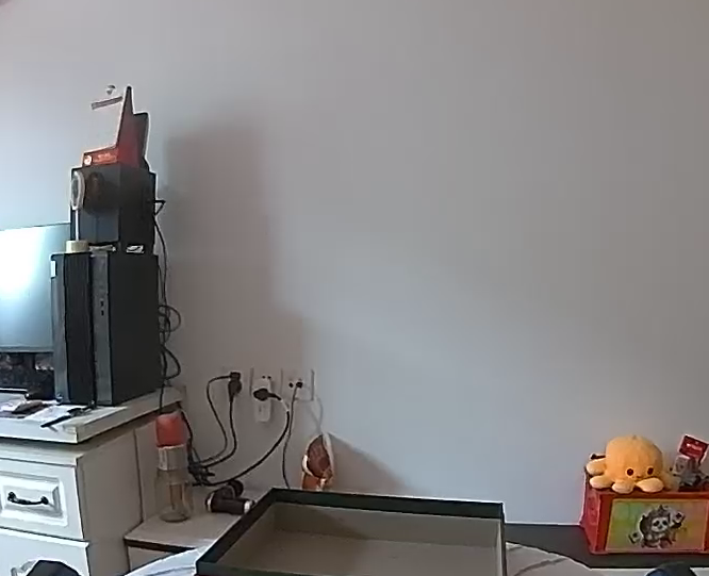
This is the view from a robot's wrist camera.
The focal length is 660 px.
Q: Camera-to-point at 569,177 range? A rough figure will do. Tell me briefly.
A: It's roughly 5 ft from the lens.
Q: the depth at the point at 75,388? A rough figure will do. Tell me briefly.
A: Around 5 ft.
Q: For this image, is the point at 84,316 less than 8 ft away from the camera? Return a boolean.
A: true
